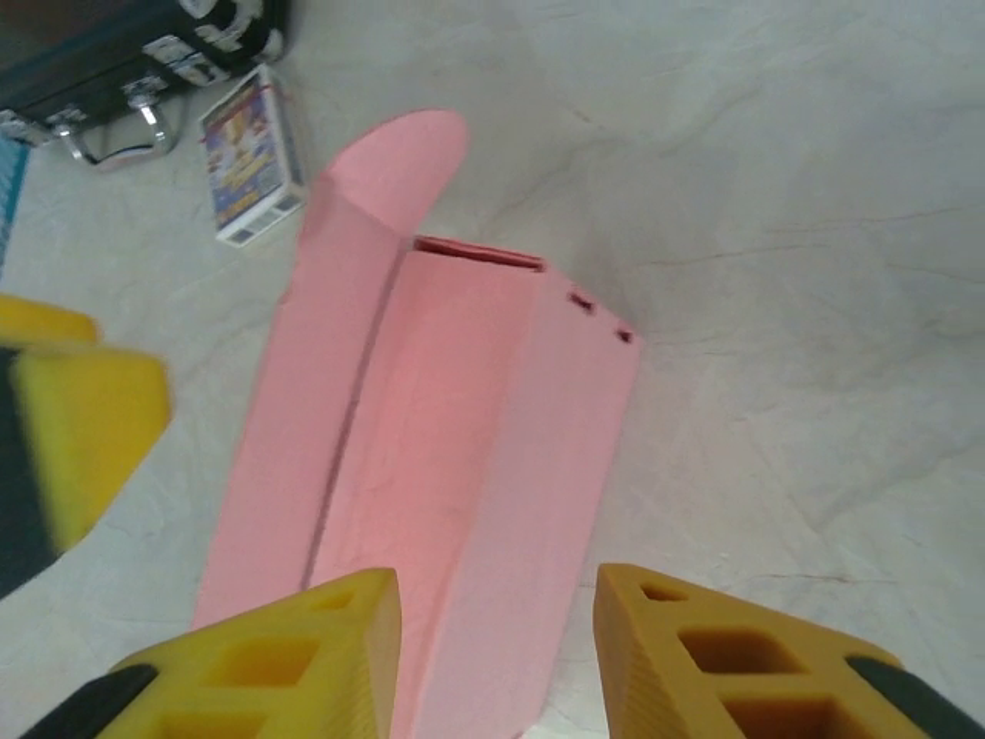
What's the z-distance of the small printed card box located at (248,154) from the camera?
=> 33.9cm.
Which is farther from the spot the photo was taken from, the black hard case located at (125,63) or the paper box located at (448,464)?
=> The black hard case.
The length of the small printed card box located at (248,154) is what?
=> 9.2cm.
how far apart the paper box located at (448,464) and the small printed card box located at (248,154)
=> 27.2cm.
